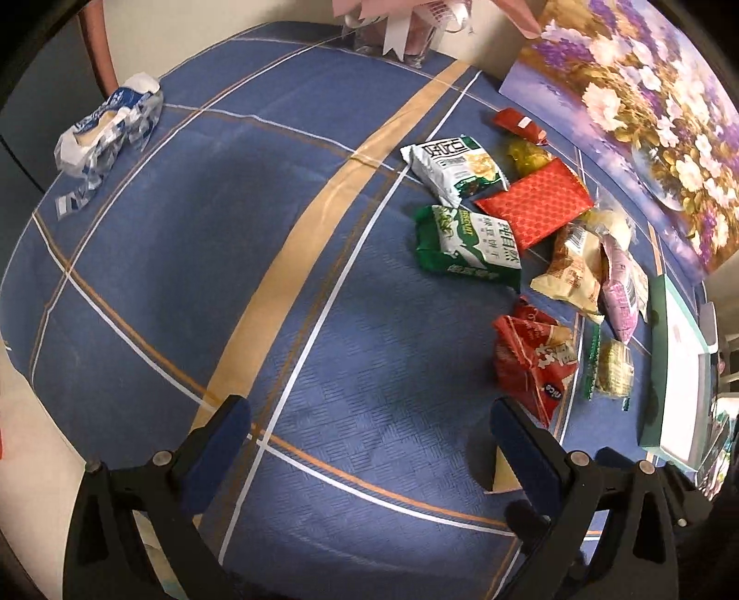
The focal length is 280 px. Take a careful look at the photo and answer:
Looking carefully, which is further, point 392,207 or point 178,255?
point 392,207

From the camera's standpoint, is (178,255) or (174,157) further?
(174,157)

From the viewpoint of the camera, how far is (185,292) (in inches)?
6.22

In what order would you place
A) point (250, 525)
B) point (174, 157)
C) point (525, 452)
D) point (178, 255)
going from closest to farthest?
point (525, 452) < point (250, 525) < point (178, 255) < point (174, 157)

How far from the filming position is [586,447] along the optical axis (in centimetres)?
17.0

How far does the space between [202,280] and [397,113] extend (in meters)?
0.245

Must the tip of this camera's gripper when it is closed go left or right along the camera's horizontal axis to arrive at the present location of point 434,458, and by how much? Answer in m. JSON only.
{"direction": "right", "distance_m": 0.041}

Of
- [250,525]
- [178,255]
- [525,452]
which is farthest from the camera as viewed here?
[178,255]

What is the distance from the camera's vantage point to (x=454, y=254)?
16.6 cm

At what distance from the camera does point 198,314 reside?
0.512 feet

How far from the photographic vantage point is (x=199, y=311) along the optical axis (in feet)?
0.514

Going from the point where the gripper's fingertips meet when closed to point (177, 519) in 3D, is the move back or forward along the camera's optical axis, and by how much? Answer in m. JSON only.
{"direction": "back", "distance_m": 0.090}

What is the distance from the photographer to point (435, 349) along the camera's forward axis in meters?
0.174

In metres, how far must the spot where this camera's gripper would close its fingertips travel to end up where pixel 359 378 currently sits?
0.032

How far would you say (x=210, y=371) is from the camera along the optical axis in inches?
5.83

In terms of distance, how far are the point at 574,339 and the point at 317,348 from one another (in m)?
0.209

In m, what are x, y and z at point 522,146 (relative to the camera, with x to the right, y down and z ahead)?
(0.156, -0.173, 0.218)

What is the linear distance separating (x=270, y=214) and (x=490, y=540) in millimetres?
283

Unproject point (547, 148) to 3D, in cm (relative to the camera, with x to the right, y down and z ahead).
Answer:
(24.2, -22.6, 27.5)

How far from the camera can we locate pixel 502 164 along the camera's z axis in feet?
0.791

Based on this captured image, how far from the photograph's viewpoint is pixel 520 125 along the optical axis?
0.738 ft

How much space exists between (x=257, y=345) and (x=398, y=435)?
0.322 ft

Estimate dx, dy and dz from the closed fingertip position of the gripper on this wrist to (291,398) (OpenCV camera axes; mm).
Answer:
(-43, 12, 22)

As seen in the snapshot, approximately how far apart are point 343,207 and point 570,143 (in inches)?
16.06

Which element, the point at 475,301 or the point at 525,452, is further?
the point at 475,301

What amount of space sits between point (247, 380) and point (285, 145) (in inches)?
7.53

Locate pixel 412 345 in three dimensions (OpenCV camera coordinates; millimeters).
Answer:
(27, 18, 172)
